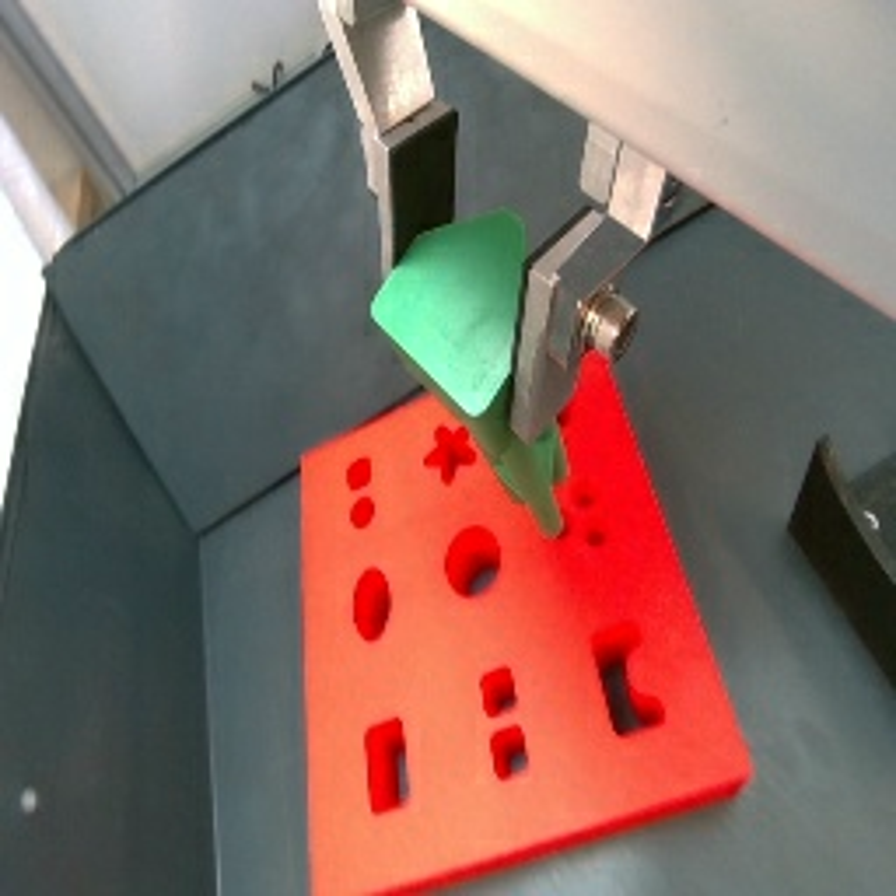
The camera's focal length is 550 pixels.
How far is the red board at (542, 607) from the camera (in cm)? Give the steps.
Real size ≈ 22.8 cm
Opposite edges: (305, 680), (677, 566)
Size in the image = sqrt((677 - 305)^2 + (680 - 566)^2) = 389 px
Depth = focal length * real size / size in the image = 550 * 22.8 / 389 = 32.2 cm
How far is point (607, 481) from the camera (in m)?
0.34
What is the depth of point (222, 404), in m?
0.47
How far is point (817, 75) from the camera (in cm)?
5.5
